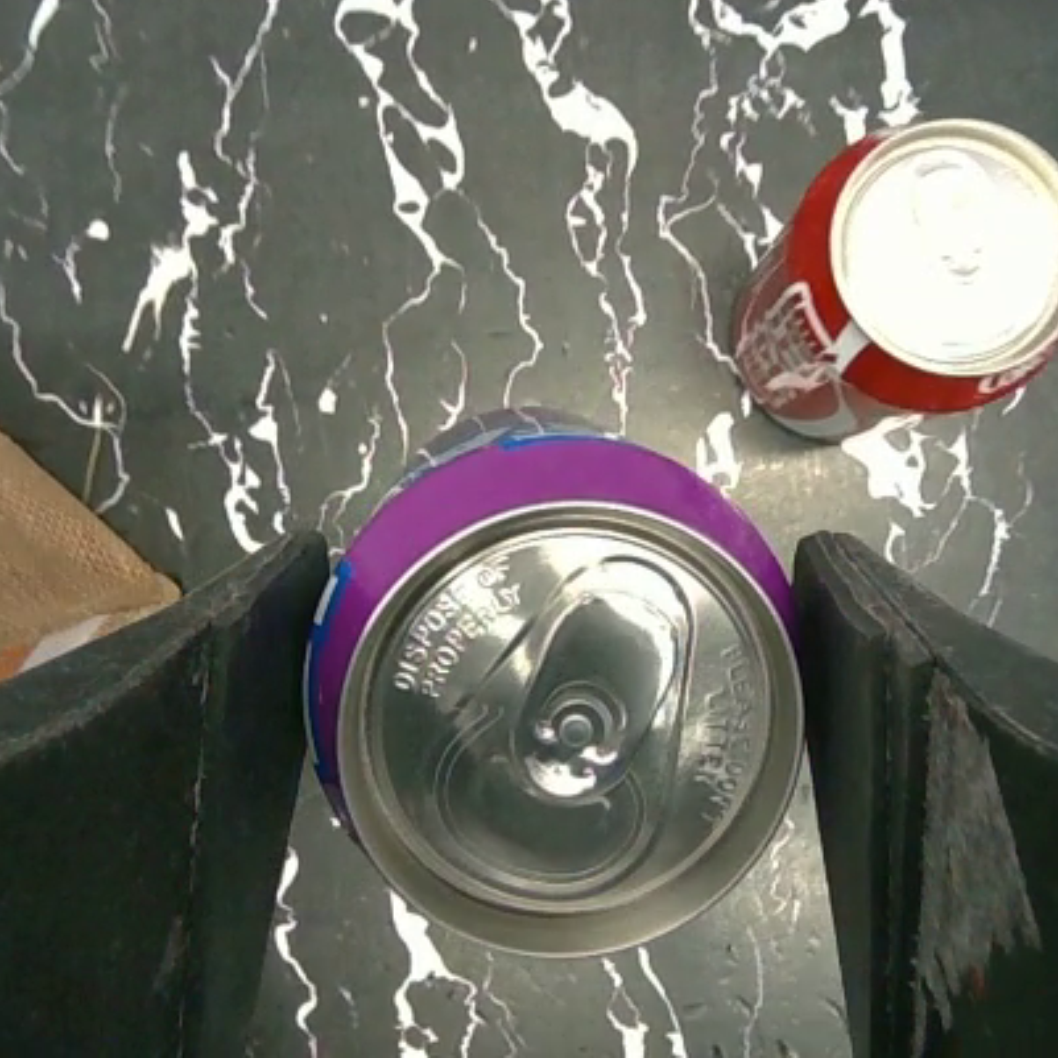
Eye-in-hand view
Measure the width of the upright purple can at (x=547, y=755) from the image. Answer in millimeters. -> 61 mm.
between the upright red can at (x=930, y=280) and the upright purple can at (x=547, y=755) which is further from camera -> The upright red can.
